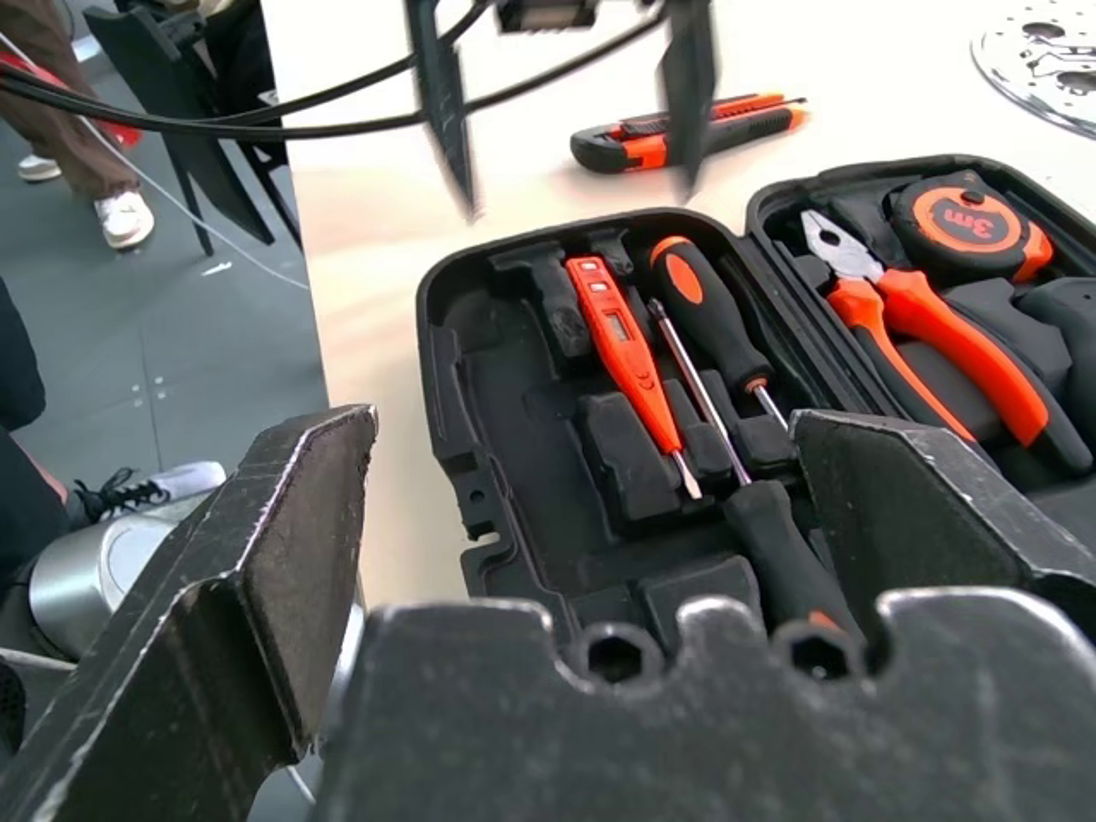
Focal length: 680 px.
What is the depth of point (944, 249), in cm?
28.2
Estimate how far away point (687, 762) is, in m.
0.041
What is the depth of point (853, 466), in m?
0.086
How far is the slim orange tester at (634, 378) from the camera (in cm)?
24.9
